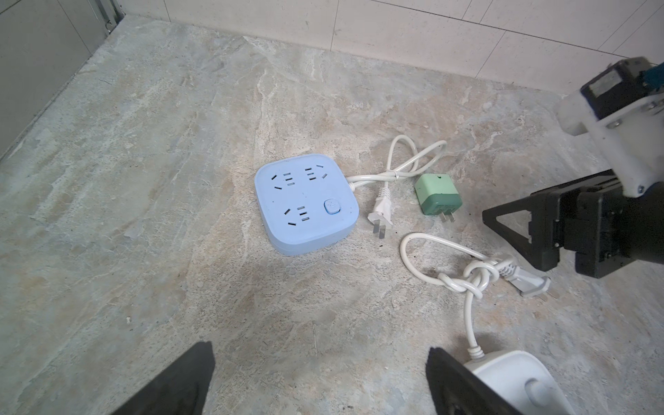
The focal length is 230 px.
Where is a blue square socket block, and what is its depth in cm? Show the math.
Position in the image: (305, 203)
Endpoints: (261, 215), (352, 189)
Apparent size = √((352 − 261)² + (215 − 189)²) = 95 px
Real size ≈ 9.9 cm
Depth = focal length × real size ÷ apparent size = 230 × 9.9 ÷ 95 = 24.0 cm
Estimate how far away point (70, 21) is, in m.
0.364
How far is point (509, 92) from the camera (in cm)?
48.3
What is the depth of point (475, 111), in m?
0.426
